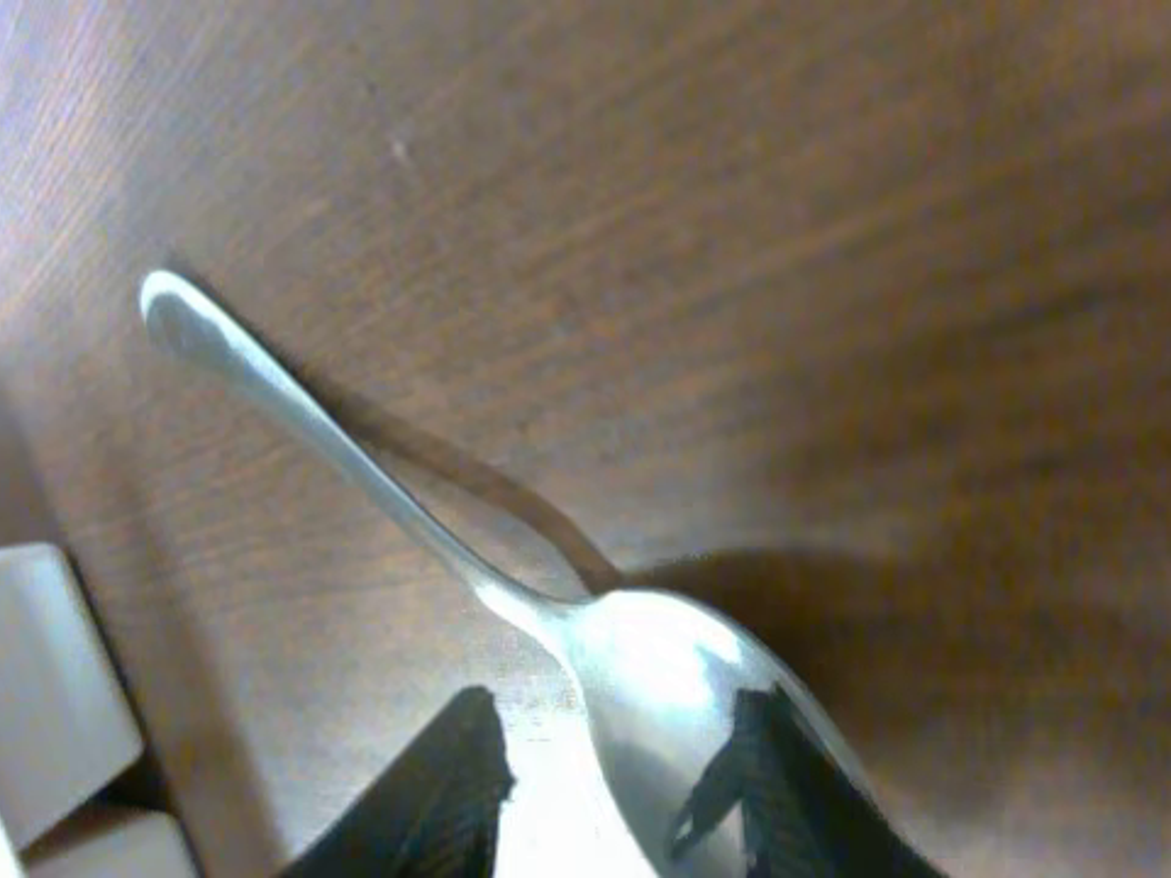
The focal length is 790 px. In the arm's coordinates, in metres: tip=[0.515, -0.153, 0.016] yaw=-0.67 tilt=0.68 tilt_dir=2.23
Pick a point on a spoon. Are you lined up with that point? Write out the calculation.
Spoon: at (659, 662)
Spot straight below the gripper: (675, 673)
Error right in the image ≈ -0.003 m
Error up in the image ≈ 0.000 m
Image right, in the arm's axes = (cos(yaw), sin(yaw)) = (cos(-0.67), sin(-0.67)) = (0.784, -0.621)
Image up, in the arm's axes = (-sin(yaw), cos(yaw)) = (0.621, 0.784)
Move = error right × image right + error up × image up = -0.003 × (0.784, -0.621) + 0.000 × (0.621, 0.784) = (-0.002, 0.002) m
Goal = tip + move = (0.515, -0.153) + (-0.002, 0.002) = (0.513, -0.151) m
Distance to move = √((-0.002)² + 0.002²) = 0.003 m
Lined up (within 0.02 m)? 0.003 < 0.02, so yes
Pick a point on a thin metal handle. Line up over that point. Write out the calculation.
Thin metal handle: at (193, 330)
Spot straight below the gripper: (675, 673)
Error right in the image ≈ -0.126 m
Error up in the image ≈ 0.034 m
Image right, in the arm's axes = (cos(yaw), sin(yaw)) = (cos(-0.67), sin(-0.67)) = (0.784, -0.621)
Image up, in the arm's axes = (-sin(yaw), cos(yaw)) = (0.621, 0.784)
Move = error right × image right + error up × image up = -0.126 × (0.784, -0.621) + 0.034 × (0.621, 0.784) = (-0.078, 0.105) m
Goal = tip + move = (0.515, -0.153) + (-0.078, 0.105) = (0.437, -0.048) m
Distance to move = √((-0.078)² + 0.105²) = 0.131 m
Already lined up (within 0.02 m)? 0.131 ≥ 0.02, so no
